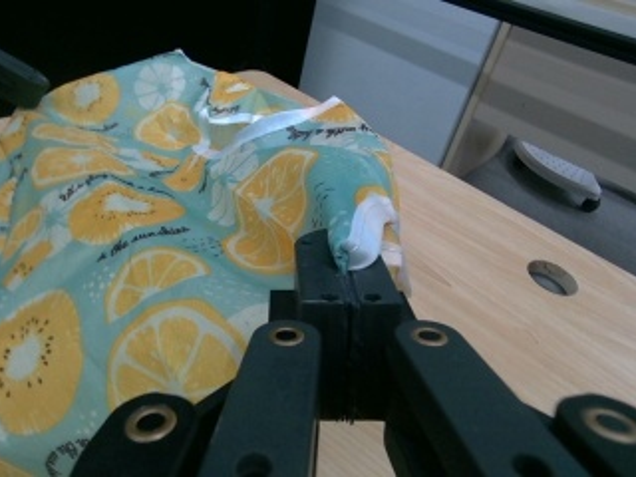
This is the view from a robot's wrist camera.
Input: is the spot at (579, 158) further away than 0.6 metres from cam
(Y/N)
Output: Y
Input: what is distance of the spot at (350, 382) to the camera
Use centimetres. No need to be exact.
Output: 8 centimetres.
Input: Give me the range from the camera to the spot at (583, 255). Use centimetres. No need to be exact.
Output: The camera is 49 centimetres from the spot at (583, 255).
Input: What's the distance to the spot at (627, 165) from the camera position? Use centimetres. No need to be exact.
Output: Roughly 128 centimetres.
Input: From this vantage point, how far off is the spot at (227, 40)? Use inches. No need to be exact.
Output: The depth is 56 inches.
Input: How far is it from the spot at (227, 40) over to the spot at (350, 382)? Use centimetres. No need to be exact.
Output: Best guess: 153 centimetres.
